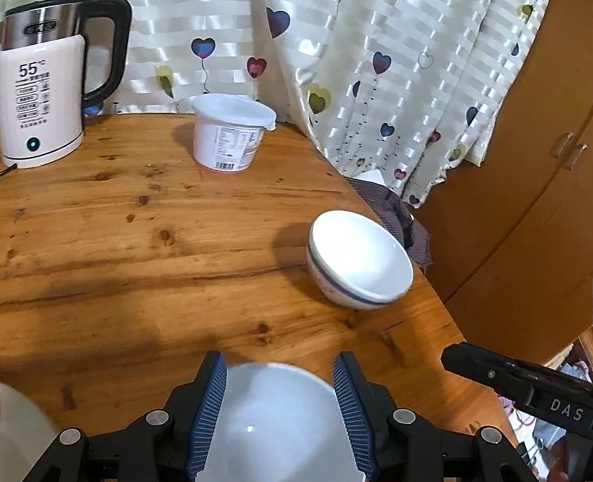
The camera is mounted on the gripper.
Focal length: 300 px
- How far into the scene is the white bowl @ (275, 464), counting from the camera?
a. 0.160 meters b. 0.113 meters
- a. 0.160 meters
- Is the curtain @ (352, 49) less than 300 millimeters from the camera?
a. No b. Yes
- a. No
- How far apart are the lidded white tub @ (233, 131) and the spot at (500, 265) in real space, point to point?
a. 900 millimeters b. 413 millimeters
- a. 900 millimeters
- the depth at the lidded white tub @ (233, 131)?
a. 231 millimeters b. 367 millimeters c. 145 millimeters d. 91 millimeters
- b. 367 millimeters
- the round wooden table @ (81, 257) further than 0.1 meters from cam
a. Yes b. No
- a. Yes
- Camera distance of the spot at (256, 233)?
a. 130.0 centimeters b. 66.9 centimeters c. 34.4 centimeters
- c. 34.4 centimeters
